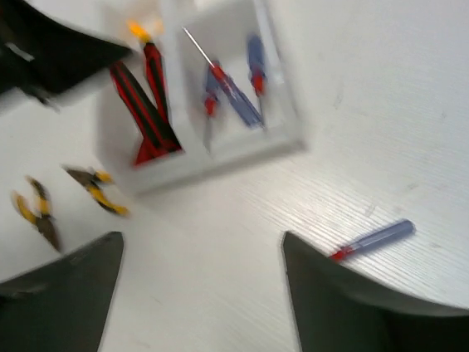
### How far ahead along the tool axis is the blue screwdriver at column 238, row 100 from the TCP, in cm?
28.3 centimetres forward.

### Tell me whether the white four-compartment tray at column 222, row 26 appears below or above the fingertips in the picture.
The white four-compartment tray at column 222, row 26 appears above the fingertips in the picture.

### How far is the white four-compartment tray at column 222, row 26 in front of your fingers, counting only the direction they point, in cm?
Something like 34.5 centimetres.

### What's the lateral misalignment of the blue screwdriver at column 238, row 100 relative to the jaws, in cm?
Should be 3.3 centimetres to the right.

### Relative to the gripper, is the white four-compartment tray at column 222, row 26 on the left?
nope

